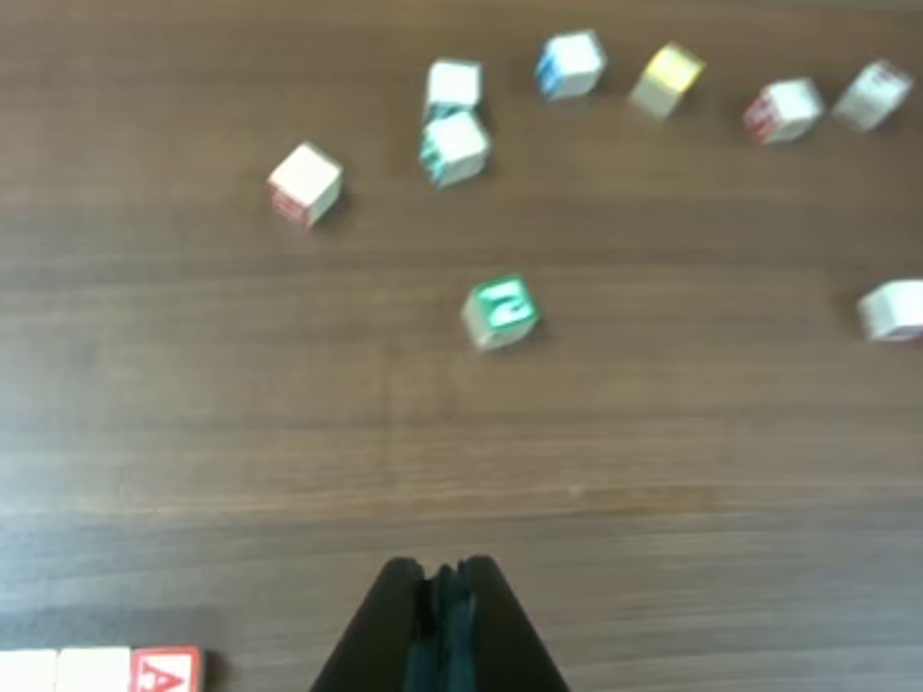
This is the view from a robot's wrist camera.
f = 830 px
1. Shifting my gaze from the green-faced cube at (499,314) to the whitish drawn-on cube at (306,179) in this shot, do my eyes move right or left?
left
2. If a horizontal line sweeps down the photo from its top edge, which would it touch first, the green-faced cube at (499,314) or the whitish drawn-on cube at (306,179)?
the whitish drawn-on cube
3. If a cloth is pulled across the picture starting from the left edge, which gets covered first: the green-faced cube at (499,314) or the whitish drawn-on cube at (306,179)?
the whitish drawn-on cube
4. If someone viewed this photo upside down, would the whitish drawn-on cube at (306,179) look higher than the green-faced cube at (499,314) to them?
no
